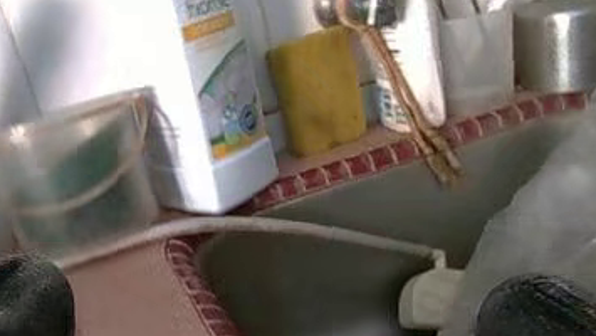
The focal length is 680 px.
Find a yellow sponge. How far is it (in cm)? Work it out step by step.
Location: (313, 68)
Edge pixels: (305, 36), (333, 147)
Size in pixels = sqrt((333 - 305)^2 + (147 - 36)^2) = 114 px
Actual size ≈ 9.2 cm
Depth = focal length * actual size / size in pixels = 680 * 9.2 / 114 = 54.9 cm
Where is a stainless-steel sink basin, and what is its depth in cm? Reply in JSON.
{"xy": [313, 303], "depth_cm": 53.5}
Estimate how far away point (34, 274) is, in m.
0.093
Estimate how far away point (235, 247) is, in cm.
48.9
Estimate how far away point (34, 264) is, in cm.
9.6
